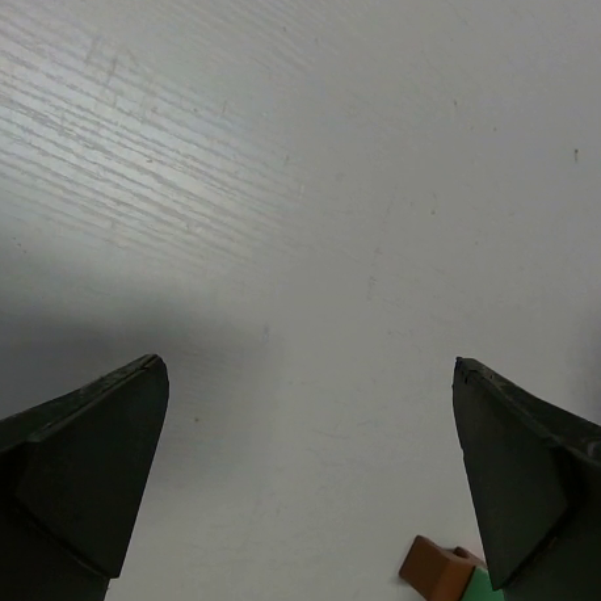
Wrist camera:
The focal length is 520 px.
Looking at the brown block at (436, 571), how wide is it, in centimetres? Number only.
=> 4.3
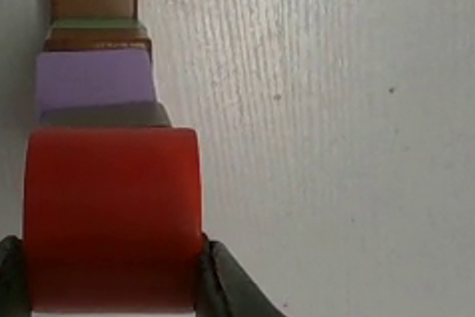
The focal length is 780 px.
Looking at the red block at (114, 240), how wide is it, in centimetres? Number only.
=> 3.1
